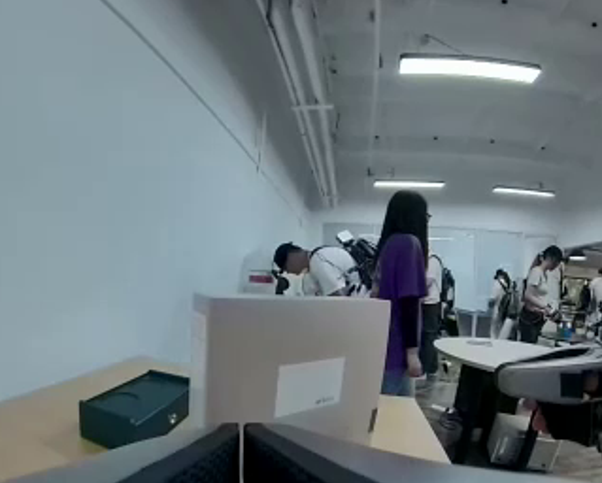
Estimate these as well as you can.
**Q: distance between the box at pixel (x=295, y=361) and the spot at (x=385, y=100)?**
14.8ft

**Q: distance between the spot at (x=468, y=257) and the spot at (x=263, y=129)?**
14.1ft

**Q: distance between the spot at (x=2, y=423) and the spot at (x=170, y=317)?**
3.0ft

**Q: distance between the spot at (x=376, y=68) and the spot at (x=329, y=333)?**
8.9ft

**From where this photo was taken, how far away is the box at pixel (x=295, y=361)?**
0.9ft

